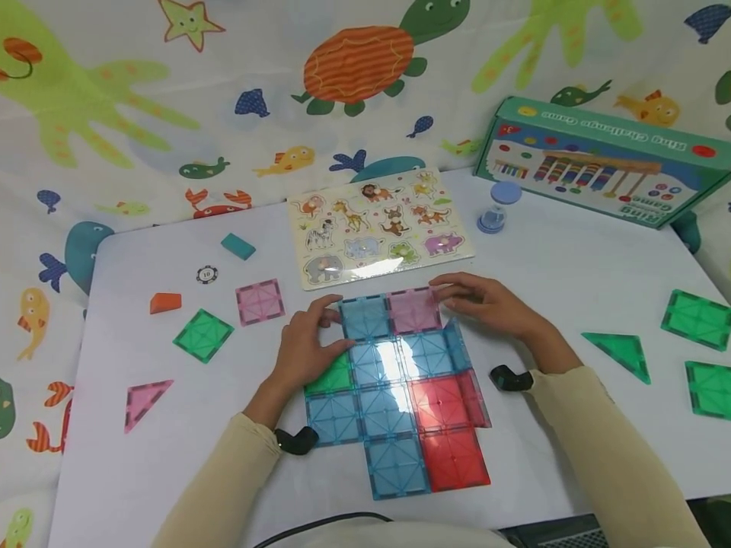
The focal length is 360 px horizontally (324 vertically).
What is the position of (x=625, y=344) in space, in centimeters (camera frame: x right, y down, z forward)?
(36.0, 11.0, 52.5)

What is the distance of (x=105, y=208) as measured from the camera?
1.993 ft

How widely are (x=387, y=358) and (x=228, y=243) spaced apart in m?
0.364

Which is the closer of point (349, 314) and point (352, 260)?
point (349, 314)

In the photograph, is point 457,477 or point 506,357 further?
point 506,357

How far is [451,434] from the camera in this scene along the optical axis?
491 mm

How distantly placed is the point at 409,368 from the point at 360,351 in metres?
0.079

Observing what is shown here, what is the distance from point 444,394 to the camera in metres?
0.516

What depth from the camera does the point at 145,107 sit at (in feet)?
1.453

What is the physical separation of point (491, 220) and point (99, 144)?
612 millimetres

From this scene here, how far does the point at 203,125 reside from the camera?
48.4cm

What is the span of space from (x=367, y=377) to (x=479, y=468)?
188 millimetres

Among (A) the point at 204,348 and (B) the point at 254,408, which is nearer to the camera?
(B) the point at 254,408

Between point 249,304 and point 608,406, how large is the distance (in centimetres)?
50.5

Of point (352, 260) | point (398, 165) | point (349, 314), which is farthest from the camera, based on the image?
point (398, 165)

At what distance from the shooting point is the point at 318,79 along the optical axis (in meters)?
0.465

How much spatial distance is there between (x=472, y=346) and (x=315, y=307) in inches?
9.64

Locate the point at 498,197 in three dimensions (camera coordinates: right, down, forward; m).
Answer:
(0.199, -0.128, 0.552)

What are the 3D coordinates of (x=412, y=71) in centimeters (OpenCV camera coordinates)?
(6.3, -30.6, 49.2)

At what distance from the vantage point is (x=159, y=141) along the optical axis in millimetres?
495

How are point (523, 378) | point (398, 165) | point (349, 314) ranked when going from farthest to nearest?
point (398, 165), point (349, 314), point (523, 378)

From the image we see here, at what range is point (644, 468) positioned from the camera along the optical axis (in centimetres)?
36.0

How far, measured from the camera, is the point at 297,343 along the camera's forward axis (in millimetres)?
494
